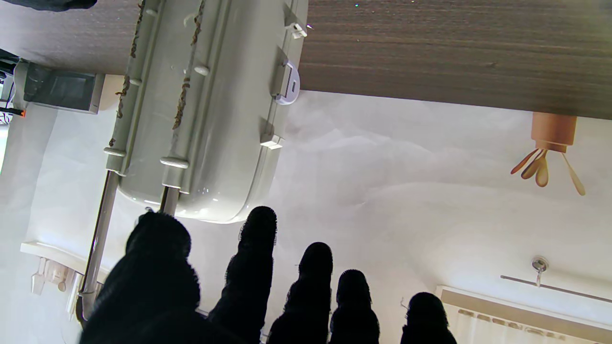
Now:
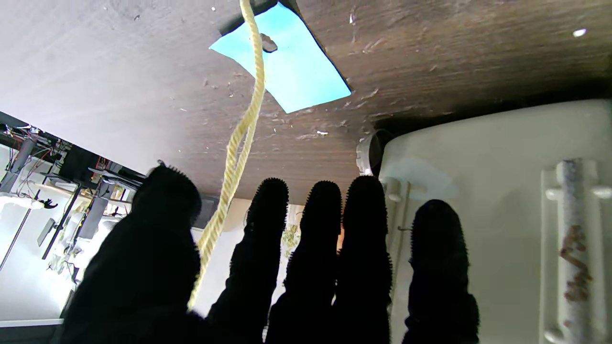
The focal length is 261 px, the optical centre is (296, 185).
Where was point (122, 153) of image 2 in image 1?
out of view
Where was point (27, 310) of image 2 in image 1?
out of view
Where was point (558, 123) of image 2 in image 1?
out of view
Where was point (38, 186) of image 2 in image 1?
out of view
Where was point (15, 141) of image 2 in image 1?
out of view
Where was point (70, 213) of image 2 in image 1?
out of view
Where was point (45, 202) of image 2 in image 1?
out of view
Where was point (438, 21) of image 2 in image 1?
out of view
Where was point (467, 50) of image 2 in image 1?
out of view
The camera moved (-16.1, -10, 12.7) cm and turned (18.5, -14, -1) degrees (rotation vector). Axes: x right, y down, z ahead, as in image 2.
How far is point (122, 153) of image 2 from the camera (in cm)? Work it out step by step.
Same point in image 1: out of view, so can't triangulate
Depth ≈ 66.7 cm
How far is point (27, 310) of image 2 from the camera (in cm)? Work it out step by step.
Same point in image 1: out of view, so can't triangulate
Depth ≈ 321.2 cm
